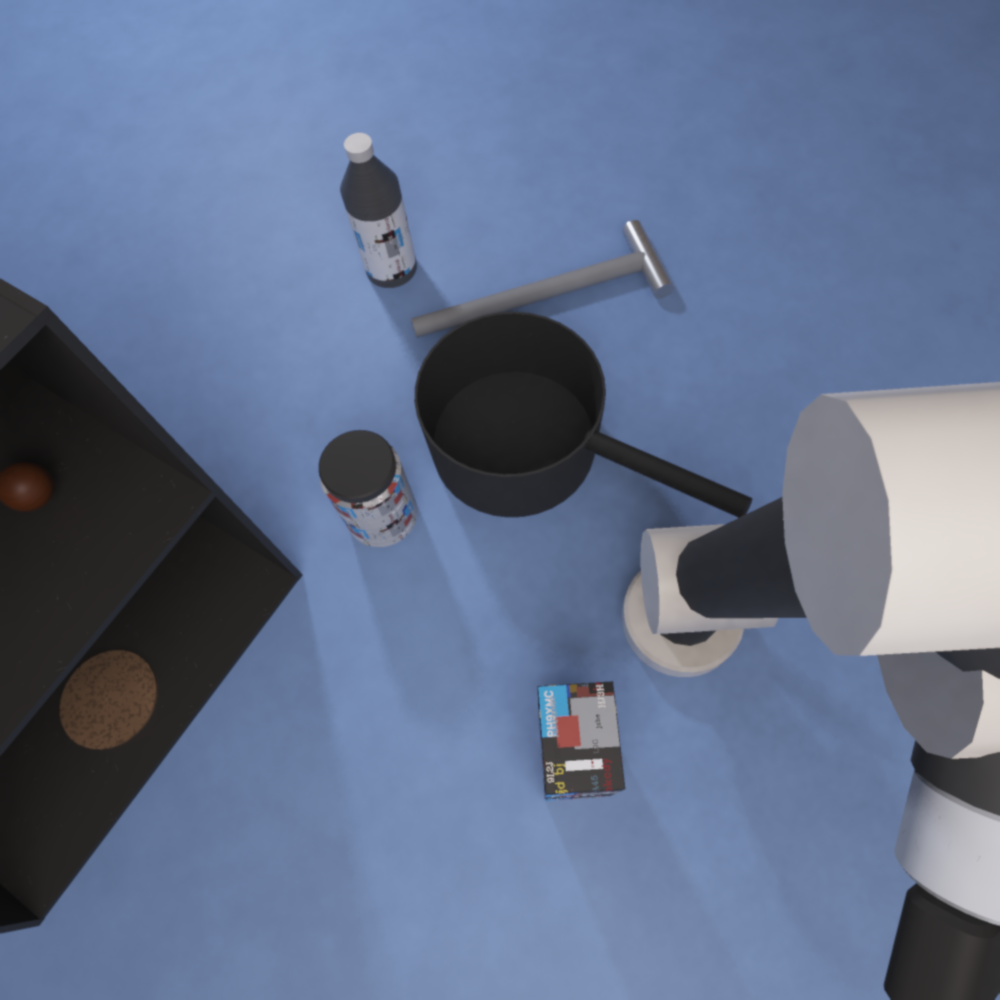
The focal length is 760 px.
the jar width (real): 3.1 in
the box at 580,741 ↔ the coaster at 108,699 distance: 20.0 in
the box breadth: 2.4 in
